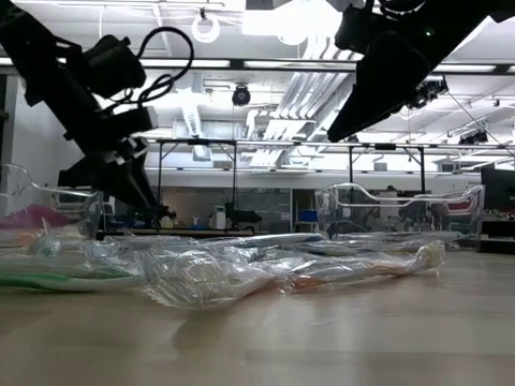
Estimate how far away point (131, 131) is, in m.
0.449
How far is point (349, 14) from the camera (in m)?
0.361
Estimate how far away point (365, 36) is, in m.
0.373
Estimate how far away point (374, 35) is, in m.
0.309
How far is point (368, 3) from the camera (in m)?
0.354
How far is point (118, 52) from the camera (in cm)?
47.3
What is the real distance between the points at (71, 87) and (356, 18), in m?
0.344
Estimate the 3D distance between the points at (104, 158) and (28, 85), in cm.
15.4
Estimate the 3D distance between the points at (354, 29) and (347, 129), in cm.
10.7
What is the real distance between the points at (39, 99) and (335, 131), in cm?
37.6
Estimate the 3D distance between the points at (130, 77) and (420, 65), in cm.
35.2
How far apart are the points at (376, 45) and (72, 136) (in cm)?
36.7
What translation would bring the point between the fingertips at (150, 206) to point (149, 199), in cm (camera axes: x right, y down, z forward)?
-0.4, -0.9, 1.4
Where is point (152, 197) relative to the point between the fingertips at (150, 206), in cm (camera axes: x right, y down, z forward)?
0.1, -1.2, 1.2
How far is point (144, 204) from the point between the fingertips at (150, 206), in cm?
2.4
